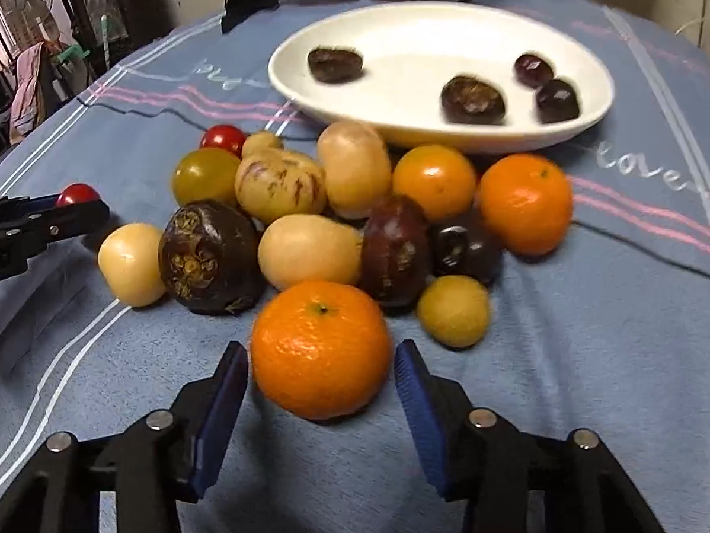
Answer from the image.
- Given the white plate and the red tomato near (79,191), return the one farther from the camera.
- The white plate
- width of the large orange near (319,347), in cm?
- Roughly 4.3 centimetres
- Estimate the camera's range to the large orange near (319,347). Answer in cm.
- Roughly 9.9 centimetres
